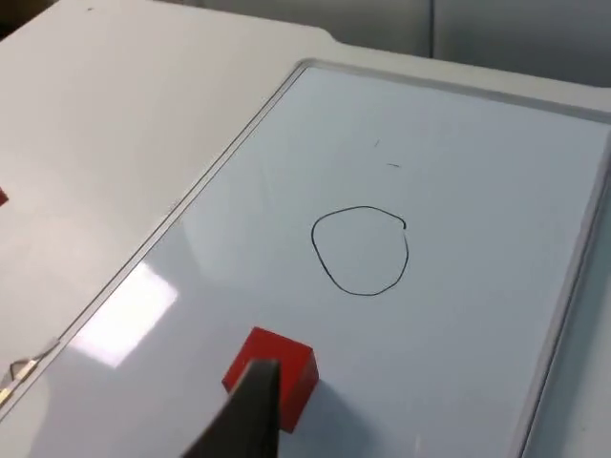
Is the surface at x=315, y=112 nearer than 200 centimeters to the camera or not?
Answer: Yep.
Is the surface at x=235, y=186 in excess of 99 centimeters from the lens?
Answer: Nope.
Which is further off, the surface at x=219, y=188 or the surface at x=410, y=380?
Answer: The surface at x=219, y=188.
Next: the surface at x=369, y=351 or the surface at x=317, y=230, which is closer to the camera?
Answer: The surface at x=369, y=351.
I'd like the distance from the camera to the surface at x=524, y=204. Round it.
Answer: 55 centimeters.
